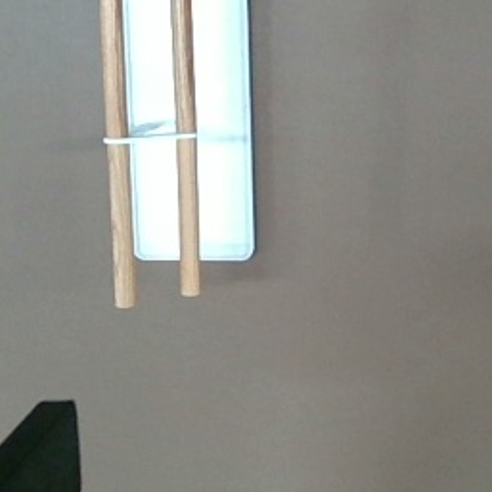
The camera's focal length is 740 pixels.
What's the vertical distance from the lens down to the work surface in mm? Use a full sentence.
The camera is 630mm above the work surface.
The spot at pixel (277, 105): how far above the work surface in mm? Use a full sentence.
The spot at pixel (277, 105) is 0mm above the work surface.
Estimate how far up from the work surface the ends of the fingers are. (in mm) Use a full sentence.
The fingertips are 475mm off the work surface.
